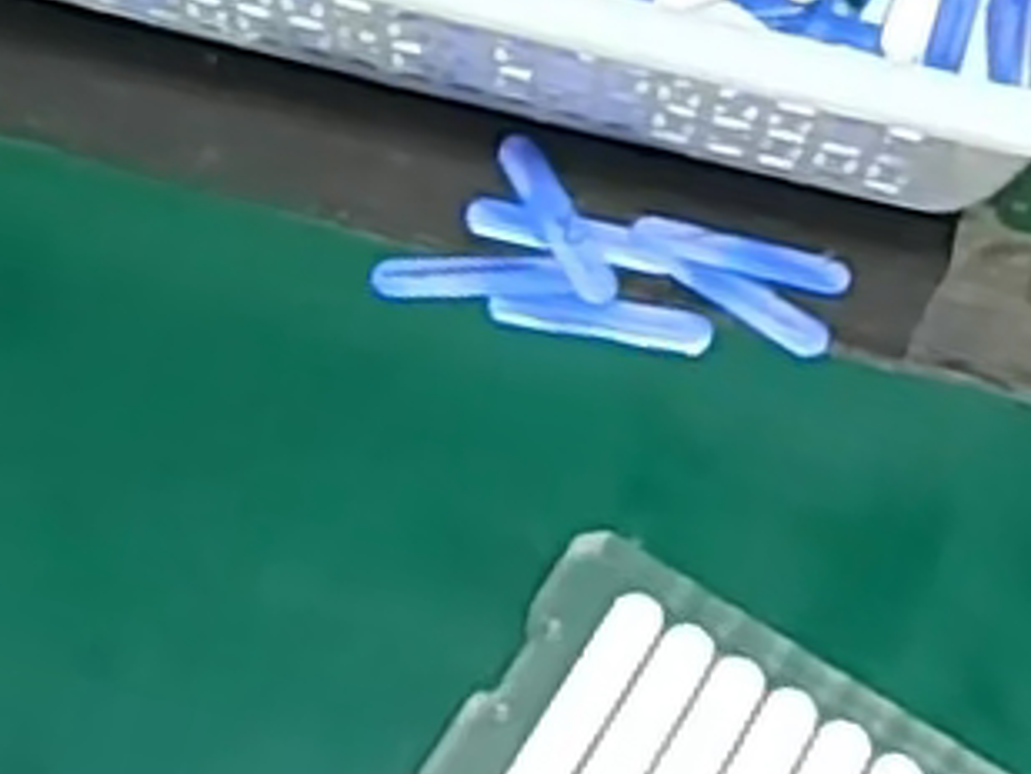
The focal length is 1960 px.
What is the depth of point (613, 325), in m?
0.451
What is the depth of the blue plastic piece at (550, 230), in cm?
46.6
